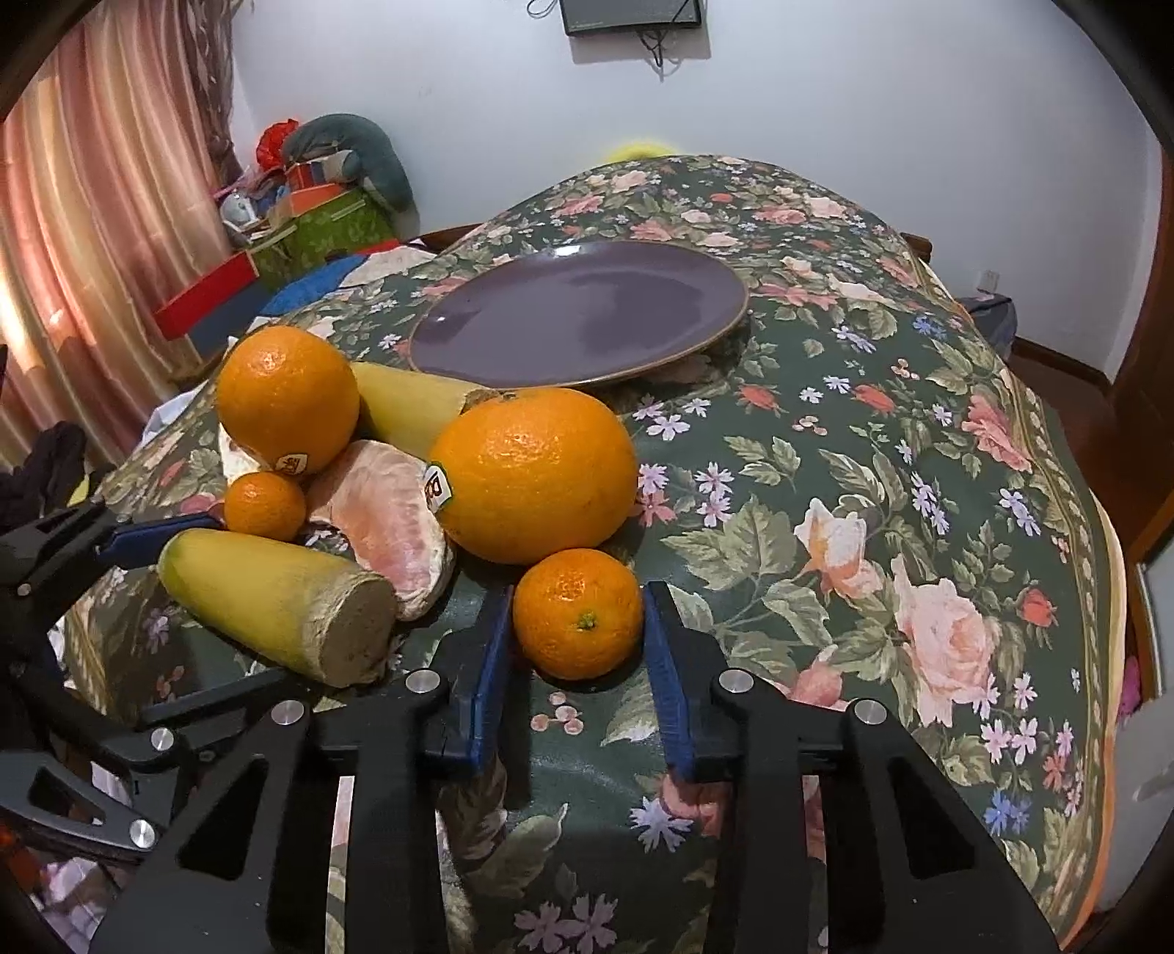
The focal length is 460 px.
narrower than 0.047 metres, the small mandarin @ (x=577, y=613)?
yes

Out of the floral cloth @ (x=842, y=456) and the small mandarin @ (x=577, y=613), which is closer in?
Looking at the floral cloth @ (x=842, y=456) and the small mandarin @ (x=577, y=613), what sits nearer the lens is the small mandarin.

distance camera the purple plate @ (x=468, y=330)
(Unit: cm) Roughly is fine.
The purple plate @ (x=468, y=330) appears at a camera distance of 26 centimetres.

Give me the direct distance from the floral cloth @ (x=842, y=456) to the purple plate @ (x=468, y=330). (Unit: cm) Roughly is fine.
The Euclidean distance from the floral cloth @ (x=842, y=456) to the purple plate @ (x=468, y=330) measures 22 centimetres.

